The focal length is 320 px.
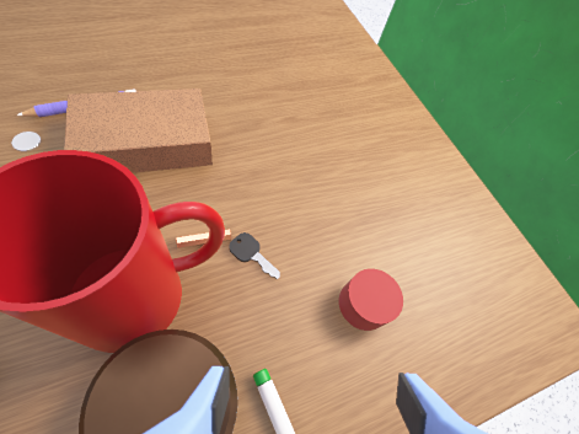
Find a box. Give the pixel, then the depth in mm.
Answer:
(140, 128), 271 mm

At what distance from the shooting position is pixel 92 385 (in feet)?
0.553

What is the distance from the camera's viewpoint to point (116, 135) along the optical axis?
0.263 metres

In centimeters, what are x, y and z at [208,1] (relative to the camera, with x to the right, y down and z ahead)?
(-10.8, -28.2, 43.9)

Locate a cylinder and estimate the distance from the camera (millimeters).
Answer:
[370,300], 231 millimeters

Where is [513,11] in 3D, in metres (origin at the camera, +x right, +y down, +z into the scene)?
(0.294, -0.268, 0.450)

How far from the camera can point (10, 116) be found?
11.57 inches

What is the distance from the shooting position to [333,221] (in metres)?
0.292

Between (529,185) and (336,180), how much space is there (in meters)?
0.337

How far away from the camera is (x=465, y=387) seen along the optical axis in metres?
0.234

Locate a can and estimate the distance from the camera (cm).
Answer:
[149,392], 17.0 cm

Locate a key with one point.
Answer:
(251, 252)

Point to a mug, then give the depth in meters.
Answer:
[69,246], 0.203 meters

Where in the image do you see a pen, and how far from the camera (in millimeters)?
(284, 429), 192 millimeters

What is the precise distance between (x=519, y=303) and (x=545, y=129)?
284mm

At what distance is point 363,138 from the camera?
0.353 metres

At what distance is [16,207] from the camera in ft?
0.515

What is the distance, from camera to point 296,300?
248 millimetres
